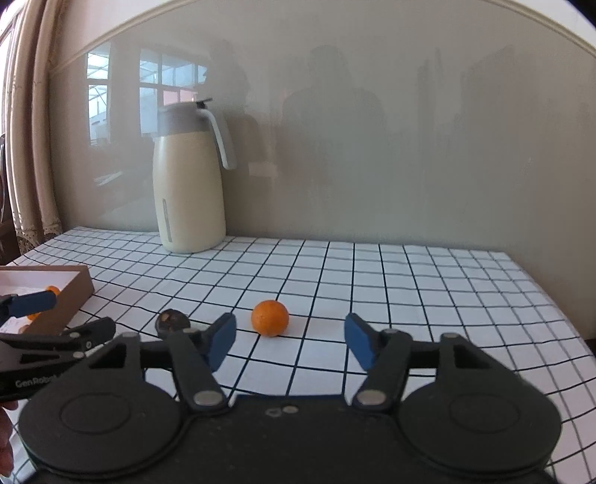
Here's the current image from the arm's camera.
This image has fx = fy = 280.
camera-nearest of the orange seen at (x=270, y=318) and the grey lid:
The orange
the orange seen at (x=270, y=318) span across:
3.8 centimeters
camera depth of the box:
30.1 centimeters
